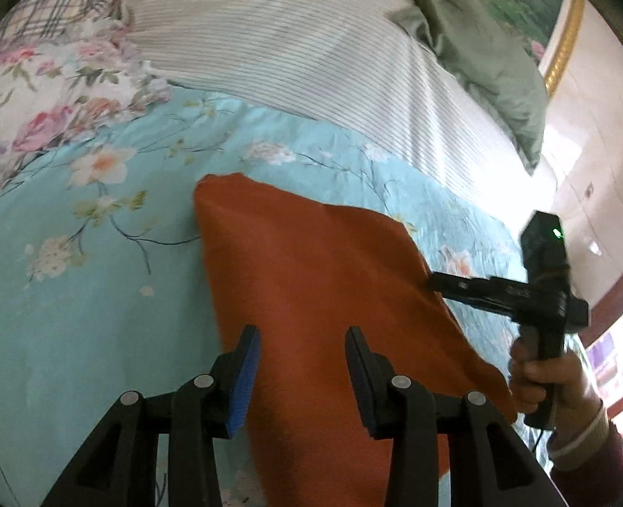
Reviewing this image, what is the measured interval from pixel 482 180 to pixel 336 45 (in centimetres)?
51.4

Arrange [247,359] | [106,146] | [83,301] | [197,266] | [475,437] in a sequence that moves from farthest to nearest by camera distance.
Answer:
[106,146]
[197,266]
[83,301]
[247,359]
[475,437]

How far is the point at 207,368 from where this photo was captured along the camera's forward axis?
15.7 cm

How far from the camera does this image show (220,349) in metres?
0.17

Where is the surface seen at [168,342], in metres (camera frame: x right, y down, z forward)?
(-0.102, 0.063, 0.157)

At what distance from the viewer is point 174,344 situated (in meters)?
0.16

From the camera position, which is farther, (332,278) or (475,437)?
(332,278)

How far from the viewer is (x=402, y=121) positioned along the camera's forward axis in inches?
19.16

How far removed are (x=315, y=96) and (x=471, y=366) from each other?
505 millimetres

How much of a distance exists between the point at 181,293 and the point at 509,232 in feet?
2.81

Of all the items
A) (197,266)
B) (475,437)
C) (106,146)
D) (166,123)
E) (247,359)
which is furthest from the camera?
(166,123)

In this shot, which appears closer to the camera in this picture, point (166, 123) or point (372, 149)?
point (166, 123)

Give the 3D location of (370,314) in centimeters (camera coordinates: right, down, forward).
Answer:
(4.9, 5.0, 21.0)

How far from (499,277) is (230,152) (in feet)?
1.15

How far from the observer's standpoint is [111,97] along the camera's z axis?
0.27 metres

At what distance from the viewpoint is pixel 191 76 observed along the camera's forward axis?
1.267 ft

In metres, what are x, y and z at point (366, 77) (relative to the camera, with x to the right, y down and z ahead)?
(0.109, -0.344, 0.418)

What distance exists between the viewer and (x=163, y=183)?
256mm

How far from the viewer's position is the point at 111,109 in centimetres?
27.7

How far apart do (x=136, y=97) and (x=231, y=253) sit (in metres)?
0.40

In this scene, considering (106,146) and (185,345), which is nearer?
(185,345)

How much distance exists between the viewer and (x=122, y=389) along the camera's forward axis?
118mm

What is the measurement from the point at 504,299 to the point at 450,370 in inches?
3.17
